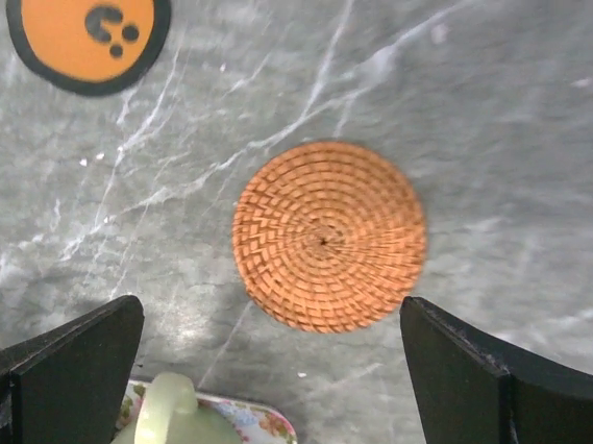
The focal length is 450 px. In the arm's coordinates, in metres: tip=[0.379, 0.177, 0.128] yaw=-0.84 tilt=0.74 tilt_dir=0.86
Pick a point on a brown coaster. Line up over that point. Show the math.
Brown coaster: at (329, 224)
Spot straight below the gripper: (300, 254)
Gap right in the picture ≈ 0.017 m
Gap up in the picture ≈ 0.017 m
Picture right, in the arm's axes = (cos(yaw), sin(yaw)) = (cos(-0.84), sin(-0.84)) = (0.667, -0.745)
Picture up, in the arm's axes = (-sin(yaw), cos(yaw)) = (0.745, 0.667)
Move = gap right × picture right + gap up × picture up = 0.017 × (0.667, -0.745) + 0.017 × (0.745, 0.667) = (0.024, -0.001) m
Goal = tip + move = (0.379, 0.177) + (0.024, -0.001) = (0.403, 0.176) m
Distance to move = √(0.024² + (-0.001)²) = 0.024 m
Lined up already (within 0.02 m)? 0.024 ≥ 0.02, so no
